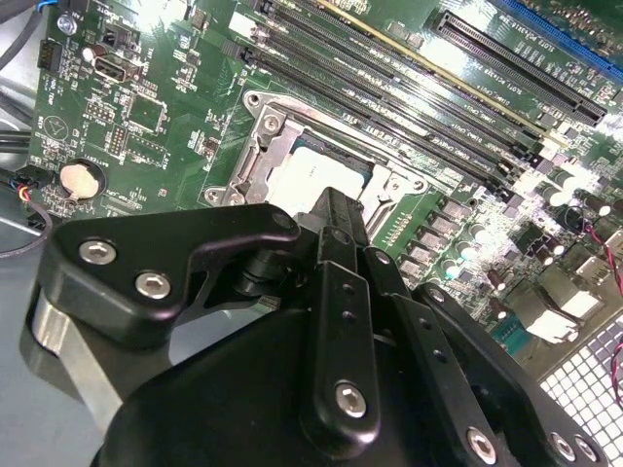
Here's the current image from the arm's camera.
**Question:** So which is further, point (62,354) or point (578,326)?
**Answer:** Point (578,326).

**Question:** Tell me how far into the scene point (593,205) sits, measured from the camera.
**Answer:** 20.2 cm.

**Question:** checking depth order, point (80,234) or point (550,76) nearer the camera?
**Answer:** Point (80,234).

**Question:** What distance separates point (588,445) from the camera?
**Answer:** 8.3 cm.

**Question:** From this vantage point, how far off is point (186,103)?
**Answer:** 18.9 cm.

